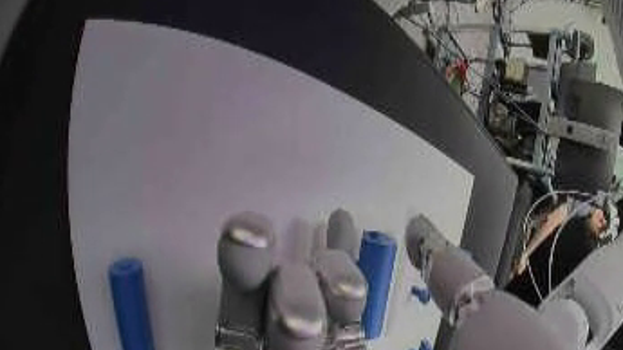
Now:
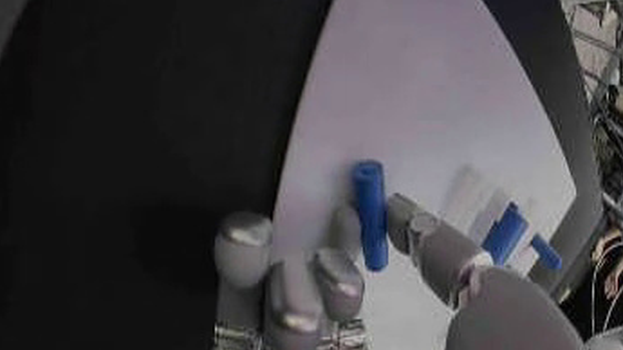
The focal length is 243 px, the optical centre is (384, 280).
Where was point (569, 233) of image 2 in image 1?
[487, 220]
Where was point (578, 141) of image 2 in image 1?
[459, 131]
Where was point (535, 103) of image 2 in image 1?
[379, 122]
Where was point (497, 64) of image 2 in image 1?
[306, 109]
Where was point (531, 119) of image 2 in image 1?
[381, 141]
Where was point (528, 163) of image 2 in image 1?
[396, 185]
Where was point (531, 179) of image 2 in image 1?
[409, 198]
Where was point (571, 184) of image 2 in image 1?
[466, 176]
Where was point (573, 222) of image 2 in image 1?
[486, 208]
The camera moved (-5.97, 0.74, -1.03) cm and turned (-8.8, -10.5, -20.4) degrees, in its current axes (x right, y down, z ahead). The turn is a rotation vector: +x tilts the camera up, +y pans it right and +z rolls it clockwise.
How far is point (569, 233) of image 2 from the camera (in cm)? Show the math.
Same point in image 1: (487, 220)
Lens distortion: too large to triangulate
Depth ≈ 40.4 cm
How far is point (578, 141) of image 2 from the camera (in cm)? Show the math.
Same point in image 1: (459, 131)
Lens distortion: too large to triangulate
Depth ≈ 22.4 cm
